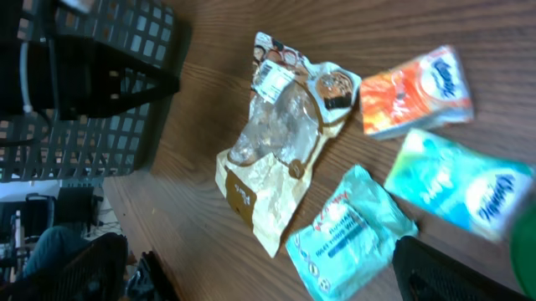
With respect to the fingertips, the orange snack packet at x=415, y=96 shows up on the right side of the frame.
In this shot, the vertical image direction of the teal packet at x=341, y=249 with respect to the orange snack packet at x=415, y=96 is down.
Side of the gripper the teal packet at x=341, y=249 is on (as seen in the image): right
